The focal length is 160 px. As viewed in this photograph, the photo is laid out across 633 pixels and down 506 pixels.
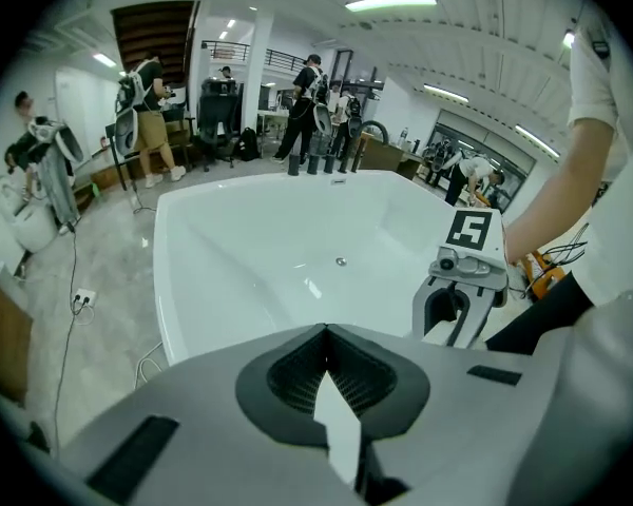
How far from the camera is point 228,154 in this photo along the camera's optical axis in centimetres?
217.1

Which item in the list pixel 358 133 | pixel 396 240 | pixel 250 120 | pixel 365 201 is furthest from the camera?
pixel 250 120

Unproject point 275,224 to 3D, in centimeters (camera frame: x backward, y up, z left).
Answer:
(-65.3, 12.1, 17.1)

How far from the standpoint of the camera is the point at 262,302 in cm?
64.9

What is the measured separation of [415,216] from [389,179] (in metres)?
0.34

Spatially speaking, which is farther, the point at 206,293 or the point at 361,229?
the point at 361,229

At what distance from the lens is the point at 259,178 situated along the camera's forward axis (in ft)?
1.70

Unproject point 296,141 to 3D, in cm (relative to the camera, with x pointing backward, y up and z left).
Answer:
(-216.7, 173.5, 32.1)

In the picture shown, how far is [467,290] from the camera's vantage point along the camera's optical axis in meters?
0.15

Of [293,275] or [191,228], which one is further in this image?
[293,275]

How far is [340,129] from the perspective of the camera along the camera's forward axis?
2571 mm

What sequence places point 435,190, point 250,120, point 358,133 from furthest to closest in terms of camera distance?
point 435,190, point 250,120, point 358,133

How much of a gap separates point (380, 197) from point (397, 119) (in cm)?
559.5

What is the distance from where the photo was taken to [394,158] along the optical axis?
1.41m

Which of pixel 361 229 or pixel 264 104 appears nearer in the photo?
pixel 361 229

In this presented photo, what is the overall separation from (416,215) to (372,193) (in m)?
0.39

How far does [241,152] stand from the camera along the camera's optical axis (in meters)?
2.18

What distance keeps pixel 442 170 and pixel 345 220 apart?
5.15 m

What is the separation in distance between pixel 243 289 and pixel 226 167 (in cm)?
221.9

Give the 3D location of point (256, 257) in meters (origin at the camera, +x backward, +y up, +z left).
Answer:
(-0.674, -0.022, 0.259)

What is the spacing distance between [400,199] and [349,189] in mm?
556

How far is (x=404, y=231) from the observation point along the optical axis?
113.0cm

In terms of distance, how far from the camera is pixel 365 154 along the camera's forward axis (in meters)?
1.62
